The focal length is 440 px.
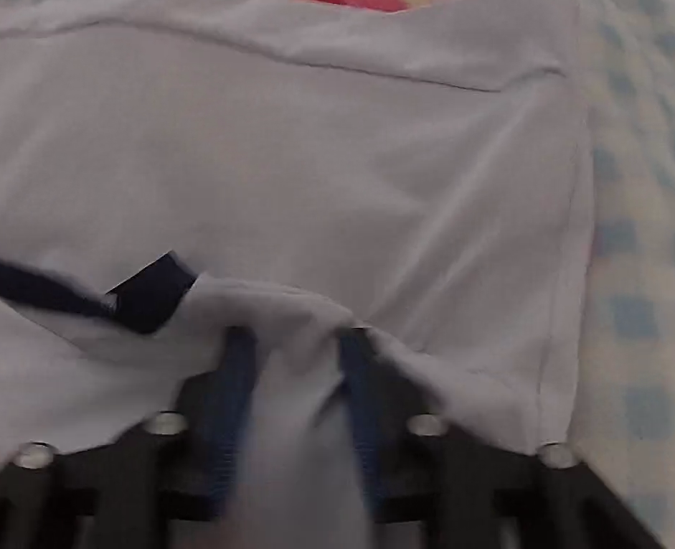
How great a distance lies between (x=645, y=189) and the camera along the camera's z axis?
130 mm

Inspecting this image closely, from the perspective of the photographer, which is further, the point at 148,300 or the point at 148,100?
the point at 148,100

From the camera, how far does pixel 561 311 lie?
116 mm

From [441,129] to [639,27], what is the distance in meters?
0.15

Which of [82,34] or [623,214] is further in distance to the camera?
[82,34]

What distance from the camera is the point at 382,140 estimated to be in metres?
0.14

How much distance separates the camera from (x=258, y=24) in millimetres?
159

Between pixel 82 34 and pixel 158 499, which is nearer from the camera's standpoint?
pixel 158 499

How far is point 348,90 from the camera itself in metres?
0.15

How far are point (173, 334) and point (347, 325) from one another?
4.9 cm

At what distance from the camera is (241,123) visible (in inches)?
5.69

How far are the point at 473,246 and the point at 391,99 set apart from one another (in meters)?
0.06

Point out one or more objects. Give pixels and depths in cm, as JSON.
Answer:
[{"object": "collar", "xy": [41, 292], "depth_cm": 12.3}]

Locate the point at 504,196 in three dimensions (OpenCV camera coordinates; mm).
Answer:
(52, -23, 128)

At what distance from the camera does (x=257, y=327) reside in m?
0.12

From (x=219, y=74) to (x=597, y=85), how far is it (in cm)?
15.5

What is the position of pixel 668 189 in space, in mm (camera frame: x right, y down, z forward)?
(126, -27, 130)

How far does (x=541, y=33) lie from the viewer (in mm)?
143
